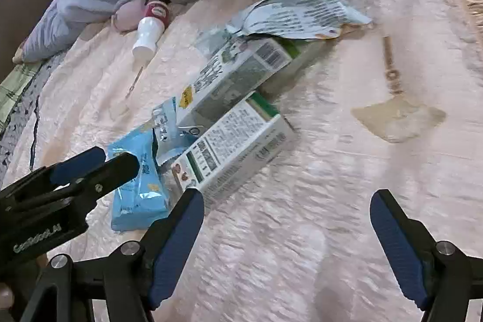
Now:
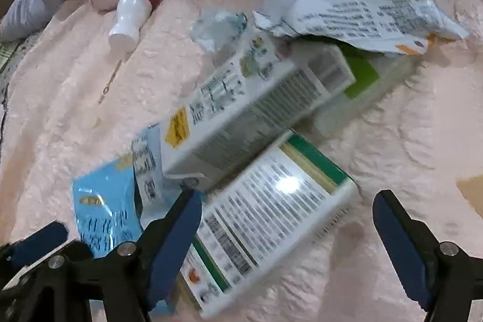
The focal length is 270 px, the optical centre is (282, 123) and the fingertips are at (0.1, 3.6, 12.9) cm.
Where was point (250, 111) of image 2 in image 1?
[225, 82]
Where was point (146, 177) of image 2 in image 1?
[160, 128]
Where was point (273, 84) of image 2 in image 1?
[238, 65]
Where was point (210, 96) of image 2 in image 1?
[204, 76]
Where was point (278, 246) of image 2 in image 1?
[234, 152]
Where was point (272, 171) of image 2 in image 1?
[238, 112]
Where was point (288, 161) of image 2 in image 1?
[248, 107]
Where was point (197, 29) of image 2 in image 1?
[197, 40]
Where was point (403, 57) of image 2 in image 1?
[318, 38]
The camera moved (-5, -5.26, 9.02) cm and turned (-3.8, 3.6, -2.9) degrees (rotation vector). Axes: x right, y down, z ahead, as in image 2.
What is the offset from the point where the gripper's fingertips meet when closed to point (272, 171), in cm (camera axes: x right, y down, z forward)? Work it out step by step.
In image 1: (238, 112)
Lens distortion: small
Corrected for the turn = (238, 112) rotated by (3.8, -3.6, 2.9) degrees = (221, 91)
Shift in y = 91 - 171 = -80 px
Pixels from centre = 91 - 123 = -32 px
Depth = (focal length * move down - pixels from centre * move ahead) / shift = (270 * (-5.26) - (-32) * 9.02) / (-80) = (-1420.2 - (-288.64)) / (-80) = -1131.56 / (-80) = 14.1 cm
Right of the camera = (x - centre x) * depth / focal length = (272 - 282) * 14.1 / 270 = -0.5 cm
Down from the camera = (y - centre y) * depth / focal length = (171 - 123) * 14.1 / 270 = 2.5 cm
Offset = (right, down, depth) - fingertips = (-0.5, 2.5, 14.1) - (0.1, 3.6, 12.9) = (-0.6, -1.1, 1.2) cm
Would closing now pinch that exact spot? maybe
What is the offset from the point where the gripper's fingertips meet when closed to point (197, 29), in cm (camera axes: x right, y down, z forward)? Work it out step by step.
In image 1: (197, 40)
Lens distortion: too large to triangulate
Estimated depth ≈ 18.4 cm
Right of the camera ≈ -6.3 cm
Down from the camera ≈ -6.9 cm
Offset = (right, down, depth) - fingertips = (-6.3, -6.9, 18.4) - (0.1, 3.6, 12.9) = (-6.4, -10.5, 5.5) cm
Would closing now pinch that exact spot? no
